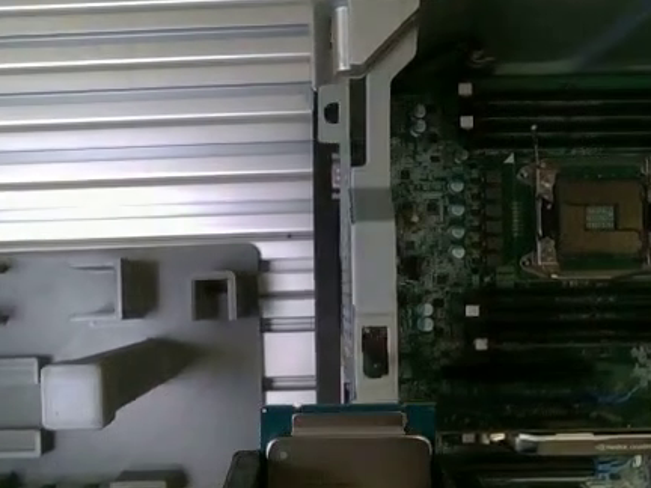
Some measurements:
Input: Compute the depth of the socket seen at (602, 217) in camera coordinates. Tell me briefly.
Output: 38.2 cm.
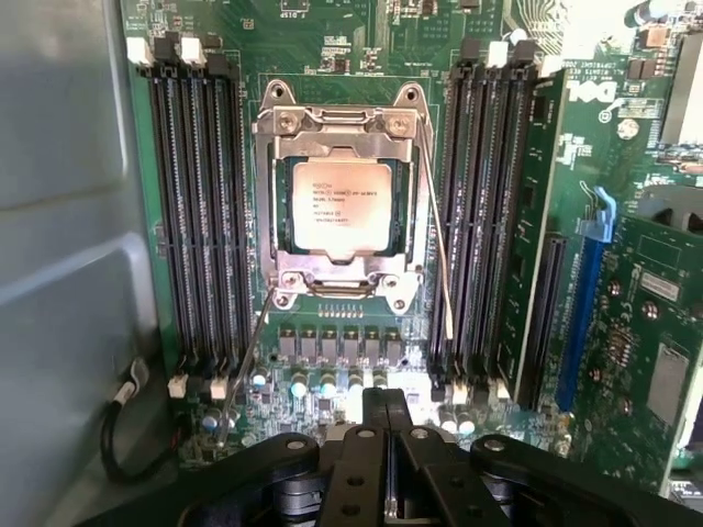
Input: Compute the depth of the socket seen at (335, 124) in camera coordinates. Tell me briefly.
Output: 18.0 cm.
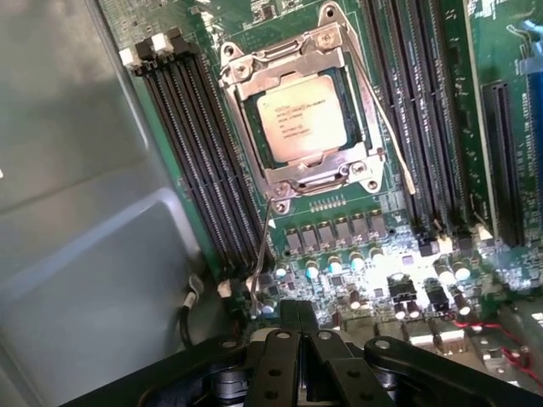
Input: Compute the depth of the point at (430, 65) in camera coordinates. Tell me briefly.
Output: 16.6 cm.
